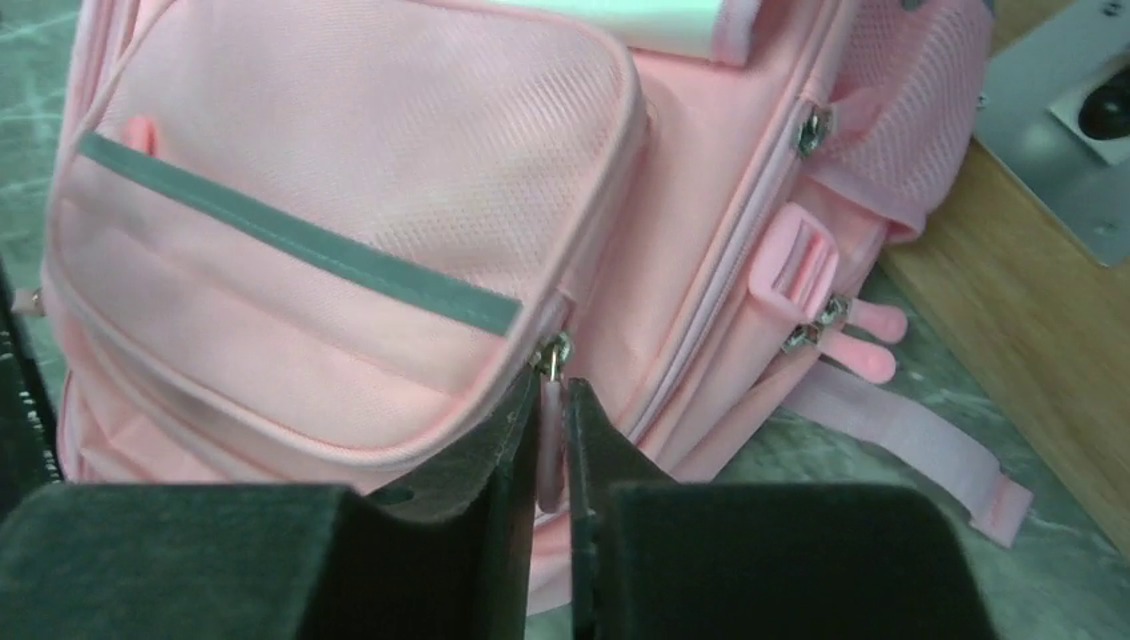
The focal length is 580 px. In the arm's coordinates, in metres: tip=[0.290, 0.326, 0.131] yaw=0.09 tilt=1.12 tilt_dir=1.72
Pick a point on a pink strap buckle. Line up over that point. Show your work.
Pink strap buckle: pixel (798, 252)
Spot straight below the gripper: (595, 421)
Offset right in the picture ≈ 0.071 m
Offset up in the picture ≈ 0.045 m
Picture right, in the arm's axes = (cos(yaw), sin(yaw)) = (cos(0.09), sin(0.09)) = (0.996, 0.090)
Picture up, in the arm's axes = (-sin(yaw), cos(yaw)) = (-0.090, 0.996)
Move = offset right * picture right + offset up * picture up = 0.071 * (0.996, 0.090) + 0.045 * (-0.090, 0.996) = (0.067, 0.051) m
Target = tip + move = (0.290, 0.326) + (0.067, 0.051) = (0.357, 0.377) m
Length of the move = sqrt(0.067^2 + 0.051^2) = 0.084 m
Already lined up (within 0.02 m)? 0.084 >= 0.02, so no
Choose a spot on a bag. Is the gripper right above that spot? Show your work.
Bag: pixel (401, 199)
Spot straight below the gripper: (595, 421)
Offset right in the picture ≈ -0.041 m
Offset up in the picture ≈ 0.052 m
Picture right, in the arm's axes = (cos(yaw), sin(yaw)) = (cos(0.09), sin(0.09)) = (0.996, 0.090)
Picture up, in the arm's axes = (-sin(yaw), cos(yaw)) = (-0.090, 0.996)
Move = offset right * picture right + offset up * picture up = -0.041 * (0.996, 0.090) + 0.052 * (-0.090, 0.996) = (-0.046, 0.048) m
Target = tip + move = (0.290, 0.326) + (-0.046, 0.048) = (0.244, 0.374) m
Length of the move = sqrt((-0.046)^2 + 0.048^2) = 0.066 m
Lined up (within 0.02 m)? 0.066 >= 0.02, so no
